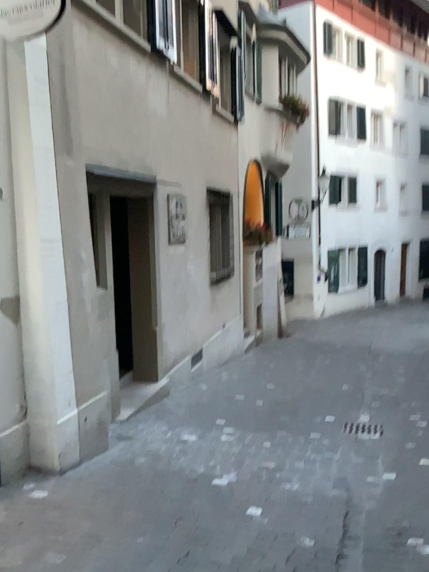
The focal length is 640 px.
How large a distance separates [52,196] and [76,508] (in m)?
1.88

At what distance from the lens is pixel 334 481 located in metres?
4.12

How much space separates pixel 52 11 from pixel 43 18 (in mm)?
61

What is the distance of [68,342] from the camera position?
418cm

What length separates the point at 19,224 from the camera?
3958 millimetres

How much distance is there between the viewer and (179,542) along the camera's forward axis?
309 centimetres

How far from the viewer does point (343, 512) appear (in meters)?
3.59

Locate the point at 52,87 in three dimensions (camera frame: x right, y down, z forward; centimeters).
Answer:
(-103, -126, 411)

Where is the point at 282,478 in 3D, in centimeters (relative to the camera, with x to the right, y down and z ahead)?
(45, 126, 416)

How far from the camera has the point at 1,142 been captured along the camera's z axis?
3.88 m

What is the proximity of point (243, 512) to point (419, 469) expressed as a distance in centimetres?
146

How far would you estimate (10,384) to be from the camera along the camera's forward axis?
3948mm

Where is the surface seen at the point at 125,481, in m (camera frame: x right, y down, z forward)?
(-0.55, 1.21, 3.96)

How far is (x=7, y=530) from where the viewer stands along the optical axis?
314 centimetres

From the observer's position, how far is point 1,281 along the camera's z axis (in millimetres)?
3894

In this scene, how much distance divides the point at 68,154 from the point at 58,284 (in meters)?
0.89
